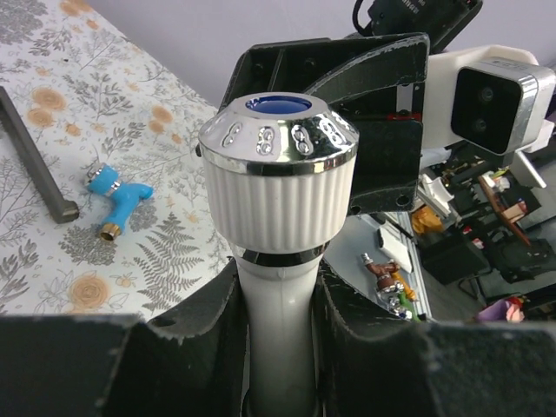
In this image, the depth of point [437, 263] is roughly 331.9 centimetres.
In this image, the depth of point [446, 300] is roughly 324.4 centimetres.
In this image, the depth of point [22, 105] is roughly 44.2 centimetres.
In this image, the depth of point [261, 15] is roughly 67.6 centimetres.
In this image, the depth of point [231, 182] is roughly 8.1 centimetres.
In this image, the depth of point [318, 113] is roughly 8.6 centimetres.
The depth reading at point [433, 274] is 340.1 centimetres.
